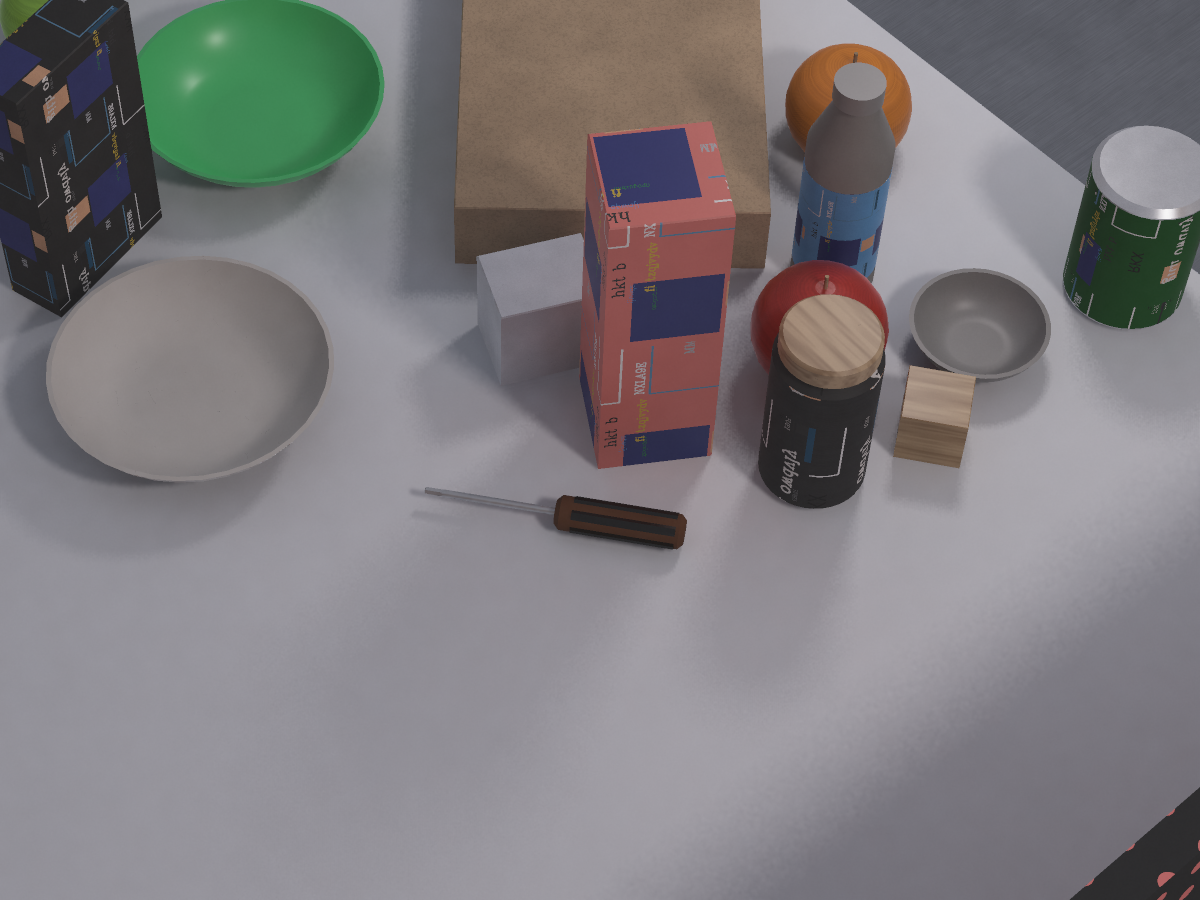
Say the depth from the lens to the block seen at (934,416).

1.54 m.

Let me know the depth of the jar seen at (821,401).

1.46 m.

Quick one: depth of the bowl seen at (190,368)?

1.59 m.

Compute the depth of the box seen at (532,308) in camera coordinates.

1.55 m.

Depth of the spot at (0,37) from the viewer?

1.76 m.

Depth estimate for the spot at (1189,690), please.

1.48 m.

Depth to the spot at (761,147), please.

1.65 m.

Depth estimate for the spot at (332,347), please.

1.57 m.

